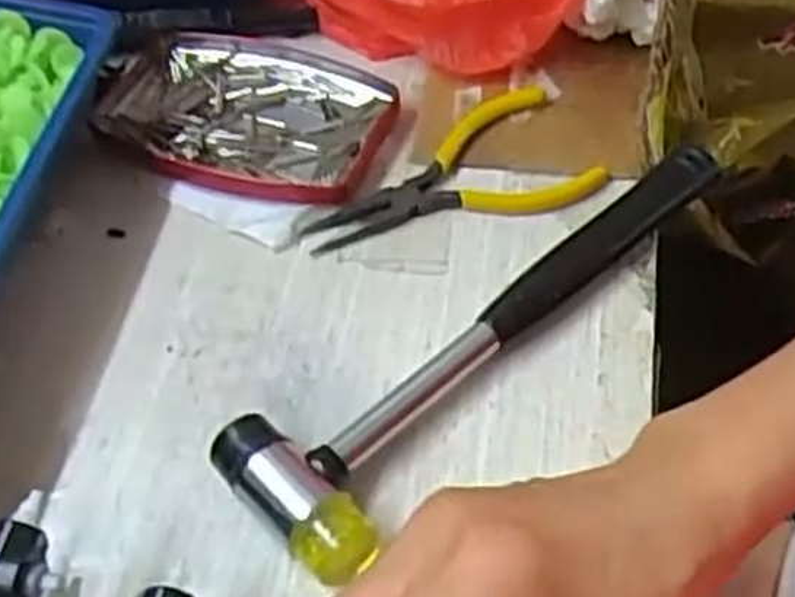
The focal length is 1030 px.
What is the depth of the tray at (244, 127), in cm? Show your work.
Opposite edges: (112, 81), (376, 154)
Real size across the line of sight ≈ 12.3 cm
Size in the image = √((376 - 112)² + (154 - 81)²) = 274 px
Distance = focal length × real size / size in the image = 1030 × 12.3 / 274 = 46.2 cm
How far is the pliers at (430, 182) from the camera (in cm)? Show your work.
Opposite edges: (313, 256), (548, 93)
Real size across the line of sight ≈ 12.1 cm
Size in the image = √((548 - 313)² + (256 - 93)²) = 286 px
Distance = focal length × real size / size in the image = 1030 × 12.1 / 286 = 43.6 cm
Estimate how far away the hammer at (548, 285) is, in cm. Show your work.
Opposite edges: (701, 147), (293, 559)
Real size across the line of sight ≈ 22.0 cm
Size in the image = √((701 - 293)² + (559 - 147)²) = 580 px
Distance = focal length × real size / size in the image = 1030 × 22.0 / 580 = 39.1 cm
